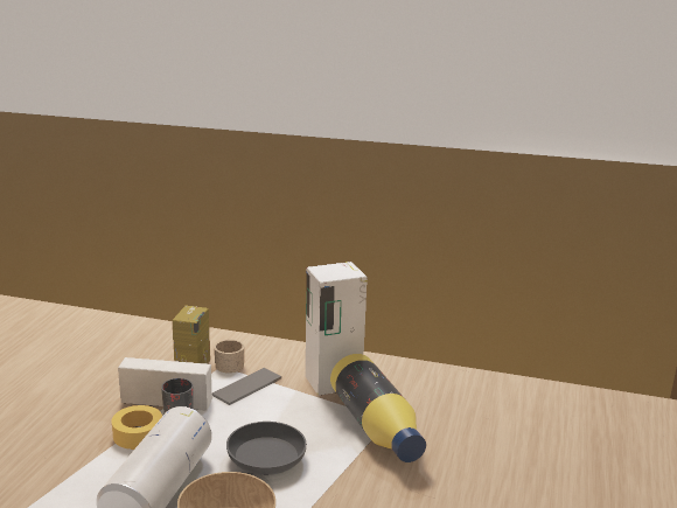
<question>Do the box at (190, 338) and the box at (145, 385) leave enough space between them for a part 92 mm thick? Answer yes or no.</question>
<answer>no</answer>
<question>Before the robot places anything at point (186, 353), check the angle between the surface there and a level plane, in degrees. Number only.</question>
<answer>90</answer>
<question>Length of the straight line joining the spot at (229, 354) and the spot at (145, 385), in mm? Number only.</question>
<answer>110</answer>
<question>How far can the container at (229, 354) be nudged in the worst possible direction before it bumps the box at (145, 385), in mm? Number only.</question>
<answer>59</answer>
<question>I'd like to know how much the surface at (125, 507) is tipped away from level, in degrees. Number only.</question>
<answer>90</answer>
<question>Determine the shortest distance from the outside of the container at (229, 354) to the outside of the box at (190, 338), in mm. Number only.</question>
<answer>9</answer>
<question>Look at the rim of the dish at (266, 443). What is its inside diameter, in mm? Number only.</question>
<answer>74</answer>
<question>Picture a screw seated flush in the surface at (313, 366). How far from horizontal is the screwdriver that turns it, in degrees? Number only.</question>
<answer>0</answer>
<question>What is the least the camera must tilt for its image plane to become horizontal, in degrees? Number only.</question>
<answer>68</answer>
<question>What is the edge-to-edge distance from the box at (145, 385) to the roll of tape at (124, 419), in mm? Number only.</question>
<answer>29</answer>
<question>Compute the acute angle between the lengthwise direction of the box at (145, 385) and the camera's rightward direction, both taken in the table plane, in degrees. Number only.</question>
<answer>6</answer>
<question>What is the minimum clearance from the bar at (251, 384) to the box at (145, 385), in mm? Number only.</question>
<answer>5</answer>
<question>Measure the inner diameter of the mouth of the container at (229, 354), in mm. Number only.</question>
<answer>31</answer>
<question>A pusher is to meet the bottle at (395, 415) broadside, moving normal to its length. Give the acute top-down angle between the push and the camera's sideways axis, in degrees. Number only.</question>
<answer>22</answer>
